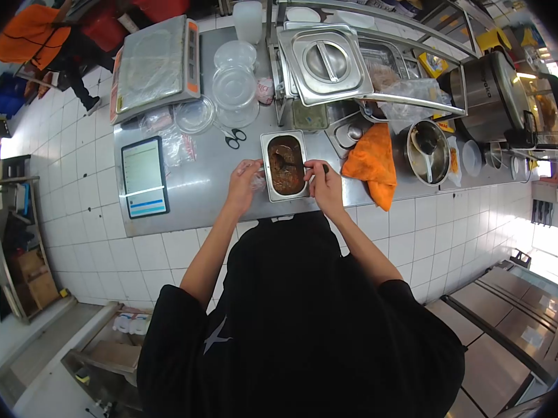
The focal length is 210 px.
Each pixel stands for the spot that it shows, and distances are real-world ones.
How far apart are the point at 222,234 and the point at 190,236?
1.163m

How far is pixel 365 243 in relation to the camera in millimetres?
442

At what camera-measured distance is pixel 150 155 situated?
58.5 cm

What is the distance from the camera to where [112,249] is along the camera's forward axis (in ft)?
4.794

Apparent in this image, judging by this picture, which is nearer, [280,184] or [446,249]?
[280,184]

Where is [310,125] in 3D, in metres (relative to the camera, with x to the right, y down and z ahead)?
(0.088, -0.234, 0.560)

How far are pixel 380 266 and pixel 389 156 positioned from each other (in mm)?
401

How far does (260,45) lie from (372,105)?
0.436 meters

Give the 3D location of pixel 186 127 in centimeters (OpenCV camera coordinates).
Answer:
(-28.2, -25.5, 58.1)

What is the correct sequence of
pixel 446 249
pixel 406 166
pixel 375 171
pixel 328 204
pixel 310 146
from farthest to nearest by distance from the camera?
1. pixel 446 249
2. pixel 406 166
3. pixel 310 146
4. pixel 375 171
5. pixel 328 204

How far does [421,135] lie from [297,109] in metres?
0.483

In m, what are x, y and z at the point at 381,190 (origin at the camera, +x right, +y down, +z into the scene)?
(0.336, -0.061, 0.642)

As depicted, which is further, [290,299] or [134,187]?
[290,299]

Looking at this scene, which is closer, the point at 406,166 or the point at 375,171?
the point at 375,171

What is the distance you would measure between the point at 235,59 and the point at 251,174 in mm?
380

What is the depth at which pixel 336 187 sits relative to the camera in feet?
1.534

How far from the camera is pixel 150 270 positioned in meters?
1.508

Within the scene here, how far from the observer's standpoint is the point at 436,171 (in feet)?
2.196

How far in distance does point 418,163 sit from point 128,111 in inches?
40.25

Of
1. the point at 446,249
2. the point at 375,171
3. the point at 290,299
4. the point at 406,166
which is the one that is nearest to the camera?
the point at 375,171

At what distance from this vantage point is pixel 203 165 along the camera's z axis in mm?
612

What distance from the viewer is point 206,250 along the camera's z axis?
0.445 meters

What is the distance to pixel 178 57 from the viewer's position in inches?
17.69
